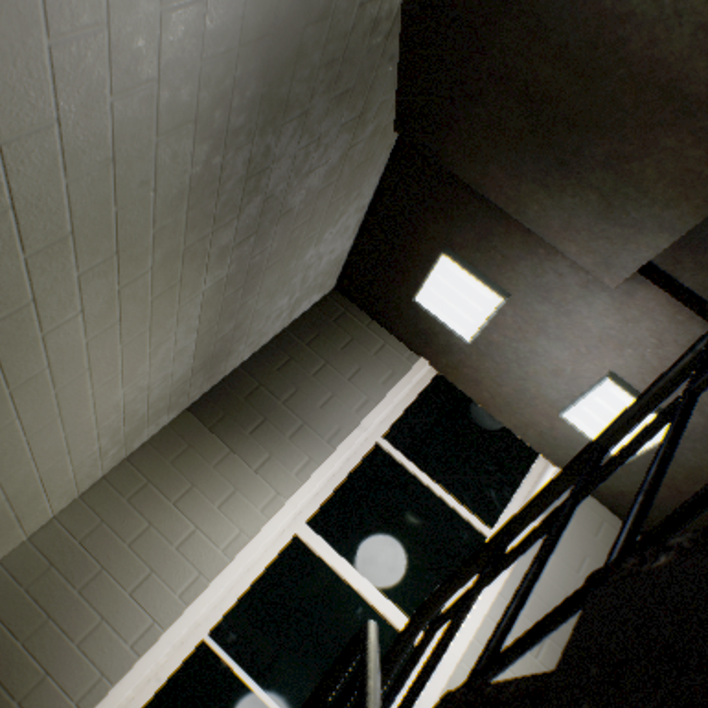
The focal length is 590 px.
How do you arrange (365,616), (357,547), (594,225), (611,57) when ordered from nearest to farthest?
(611,57) < (594,225) < (365,616) < (357,547)

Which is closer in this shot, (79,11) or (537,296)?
(79,11)

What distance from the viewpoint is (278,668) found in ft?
10.6

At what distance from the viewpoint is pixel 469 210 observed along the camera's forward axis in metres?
3.59

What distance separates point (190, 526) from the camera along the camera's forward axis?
10.9 ft

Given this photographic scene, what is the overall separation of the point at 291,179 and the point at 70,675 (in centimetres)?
264

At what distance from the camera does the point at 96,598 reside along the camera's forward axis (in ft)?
9.78

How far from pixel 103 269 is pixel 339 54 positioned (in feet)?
4.18

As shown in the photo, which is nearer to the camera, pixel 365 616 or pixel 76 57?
pixel 76 57

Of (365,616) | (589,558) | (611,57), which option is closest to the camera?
(611,57)

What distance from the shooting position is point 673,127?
2129 mm

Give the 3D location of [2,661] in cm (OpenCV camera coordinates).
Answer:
(-171, 149, 270)

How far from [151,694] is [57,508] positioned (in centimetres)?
110

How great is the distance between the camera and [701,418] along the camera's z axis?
3486mm

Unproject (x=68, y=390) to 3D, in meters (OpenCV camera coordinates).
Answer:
(-1.20, 0.16, 2.38)

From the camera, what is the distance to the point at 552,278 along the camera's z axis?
139 inches

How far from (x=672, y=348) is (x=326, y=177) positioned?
2.10 m

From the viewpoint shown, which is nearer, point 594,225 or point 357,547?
point 594,225

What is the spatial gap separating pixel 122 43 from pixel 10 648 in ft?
9.18

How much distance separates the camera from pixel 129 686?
9.17 feet

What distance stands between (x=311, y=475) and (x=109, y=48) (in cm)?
277

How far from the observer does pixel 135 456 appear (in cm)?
346

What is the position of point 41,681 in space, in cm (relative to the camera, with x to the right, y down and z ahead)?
(-152, 159, 271)
